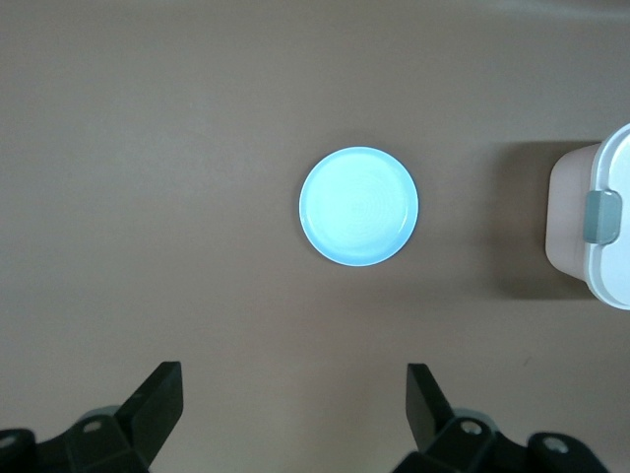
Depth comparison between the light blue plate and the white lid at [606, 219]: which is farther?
light blue plate

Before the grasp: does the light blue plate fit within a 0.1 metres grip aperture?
No

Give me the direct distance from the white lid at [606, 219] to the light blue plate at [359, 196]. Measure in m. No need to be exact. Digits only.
0.33

